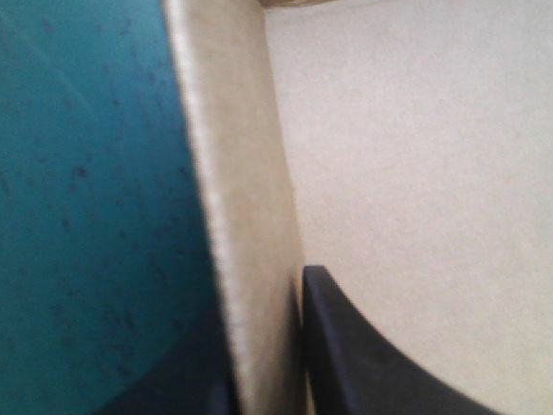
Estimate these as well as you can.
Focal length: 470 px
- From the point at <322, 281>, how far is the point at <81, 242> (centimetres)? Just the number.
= 10.5
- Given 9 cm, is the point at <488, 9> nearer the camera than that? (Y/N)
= N
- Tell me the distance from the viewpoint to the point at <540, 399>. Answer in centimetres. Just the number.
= 17.1
